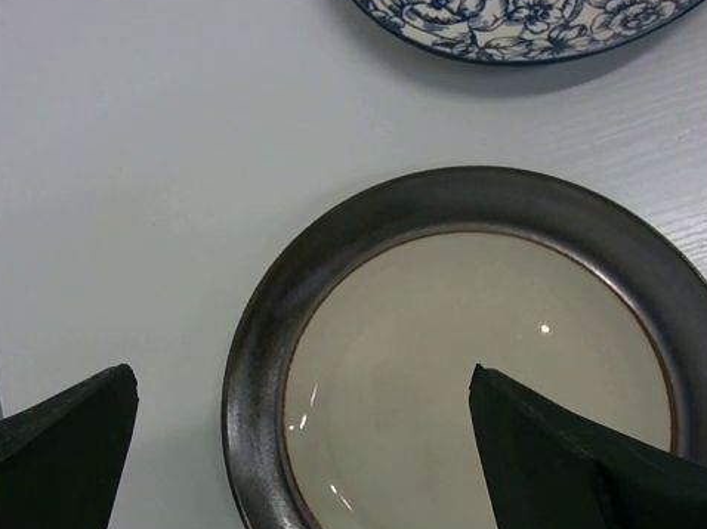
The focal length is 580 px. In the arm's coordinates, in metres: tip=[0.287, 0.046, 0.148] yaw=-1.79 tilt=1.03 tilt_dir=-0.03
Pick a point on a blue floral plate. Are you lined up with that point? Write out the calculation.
Blue floral plate: pixel (496, 9)
Spot straight below the gripper: (392, 381)
Offset right in the picture ≈ 0.054 m
Offset up in the picture ≈ 0.174 m
Picture right, in the arm's axes = (cos(yaw), sin(yaw)) = (cos(-1.79), sin(-1.79)) = (-0.217, -0.976)
Picture up, in the arm's axes = (-sin(yaw), cos(yaw)) = (0.976, -0.217)
Move = offset right * picture right + offset up * picture up = 0.054 * (-0.217, -0.976) + 0.174 * (0.976, -0.217) = (0.158, -0.090) m
Target = tip + move = (0.287, 0.046) + (0.158, -0.090) = (0.445, -0.044) m
Length of the move = sqrt(0.158^2 + (-0.090)^2) = 0.182 m
Lined up (within 0.02 m)? 0.182 >= 0.02, so no
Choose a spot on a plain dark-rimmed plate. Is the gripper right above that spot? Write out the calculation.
Plain dark-rimmed plate: pixel (549, 212)
Spot straight below the gripper: (392, 381)
Offset right in the picture ≈ 0.071 m
Offset up in the picture ≈ 0.070 m
Picture right, in the arm's axes = (cos(yaw), sin(yaw)) = (cos(-1.79), sin(-1.79)) = (-0.217, -0.976)
Picture up, in the arm's axes = (-sin(yaw), cos(yaw)) = (0.976, -0.217)
Move = offset right * picture right + offset up * picture up = 0.071 * (-0.217, -0.976) + 0.070 * (0.976, -0.217) = (0.053, -0.084) m
Target = tip + move = (0.287, 0.046) + (0.053, -0.084) = (0.340, -0.038) m
Length of the move = sqrt(0.053^2 + (-0.084)^2) = 0.099 m
Lined up (within 0.02 m)? 0.099 >= 0.02, so no
